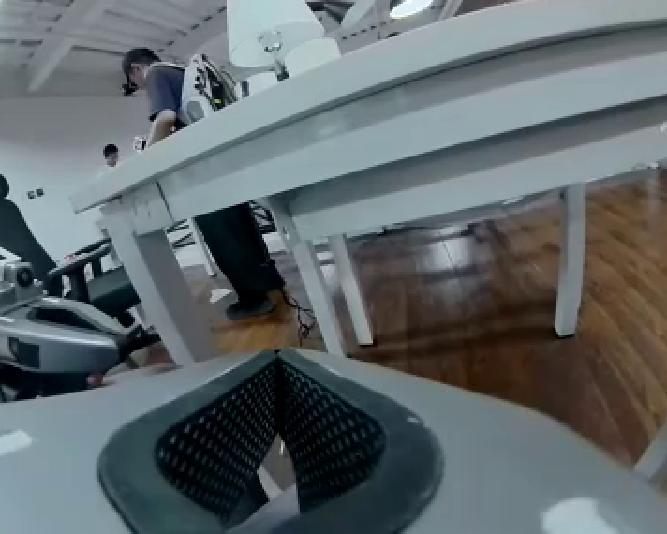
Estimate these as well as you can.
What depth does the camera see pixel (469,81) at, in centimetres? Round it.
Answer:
16 centimetres
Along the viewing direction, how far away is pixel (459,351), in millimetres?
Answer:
914 millimetres
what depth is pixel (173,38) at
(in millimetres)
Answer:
2743 millimetres
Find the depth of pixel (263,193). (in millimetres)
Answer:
225 millimetres
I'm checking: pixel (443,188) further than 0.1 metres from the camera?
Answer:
yes
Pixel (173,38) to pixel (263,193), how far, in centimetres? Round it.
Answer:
455 centimetres
